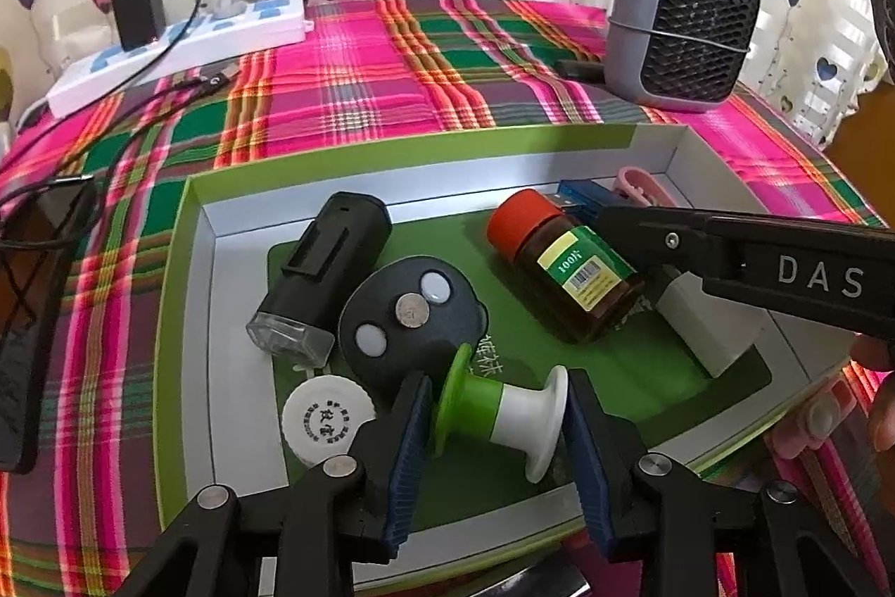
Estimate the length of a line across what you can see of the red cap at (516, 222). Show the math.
Physical size ≈ 2.6 cm
Edges: (493, 245), (544, 196)
Apparent size = √((544 − 493)² + (245 − 196)²) = 71 px
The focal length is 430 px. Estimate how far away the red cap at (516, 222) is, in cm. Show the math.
Depth = focal length × physical size ÷ apparent size = 430 × 2.6 ÷ 71 = 15.7 cm
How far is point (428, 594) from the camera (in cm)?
9.2
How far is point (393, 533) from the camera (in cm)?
6.6
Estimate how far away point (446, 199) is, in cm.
18.7
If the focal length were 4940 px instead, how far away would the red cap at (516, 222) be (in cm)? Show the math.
Depth = focal length × physical size ÷ apparent size = 4940 × 2.6 ÷ 71 = 180.9 cm
